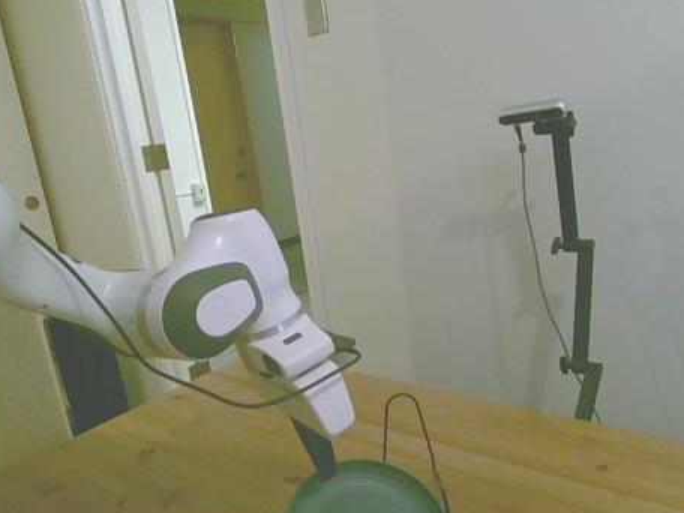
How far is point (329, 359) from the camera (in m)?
0.62
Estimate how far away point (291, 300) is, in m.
0.65
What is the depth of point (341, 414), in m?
0.61
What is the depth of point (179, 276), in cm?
55.6
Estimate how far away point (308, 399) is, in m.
0.60
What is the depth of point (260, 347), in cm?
62.6
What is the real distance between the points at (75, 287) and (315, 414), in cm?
27.4
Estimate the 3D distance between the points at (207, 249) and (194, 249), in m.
0.01
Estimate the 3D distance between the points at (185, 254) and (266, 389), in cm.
23.1
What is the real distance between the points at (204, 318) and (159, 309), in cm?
4.2
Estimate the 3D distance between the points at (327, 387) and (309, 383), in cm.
2.0
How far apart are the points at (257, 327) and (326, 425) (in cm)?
12.6
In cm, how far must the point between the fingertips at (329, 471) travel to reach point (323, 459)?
3.1
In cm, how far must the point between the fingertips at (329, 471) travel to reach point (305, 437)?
6.0
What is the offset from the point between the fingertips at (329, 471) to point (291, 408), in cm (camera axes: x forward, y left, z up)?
-5.2, 4.2, 9.0
